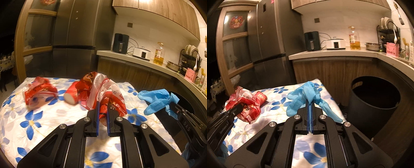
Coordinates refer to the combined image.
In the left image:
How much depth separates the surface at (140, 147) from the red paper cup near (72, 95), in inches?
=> about 8.0 in
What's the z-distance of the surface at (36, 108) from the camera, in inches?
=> about 8.1 in
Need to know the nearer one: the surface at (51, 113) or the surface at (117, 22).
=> the surface at (51, 113)
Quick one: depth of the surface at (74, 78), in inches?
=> about 38.2 in
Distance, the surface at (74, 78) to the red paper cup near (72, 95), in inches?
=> about 30.5 in
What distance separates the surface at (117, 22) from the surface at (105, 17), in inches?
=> about 18.5 in
